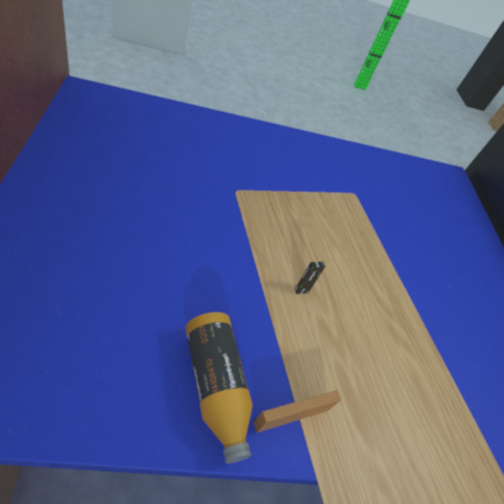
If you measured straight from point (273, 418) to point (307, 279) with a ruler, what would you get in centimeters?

22.8

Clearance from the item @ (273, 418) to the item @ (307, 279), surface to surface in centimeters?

17.7

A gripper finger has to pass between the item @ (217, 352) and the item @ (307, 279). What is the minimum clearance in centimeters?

14.3

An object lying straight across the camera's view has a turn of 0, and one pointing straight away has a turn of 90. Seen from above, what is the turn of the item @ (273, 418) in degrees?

19

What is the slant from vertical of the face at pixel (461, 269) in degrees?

90

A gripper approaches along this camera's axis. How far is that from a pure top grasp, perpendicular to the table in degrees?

42

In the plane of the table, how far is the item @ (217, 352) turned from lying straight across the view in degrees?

74

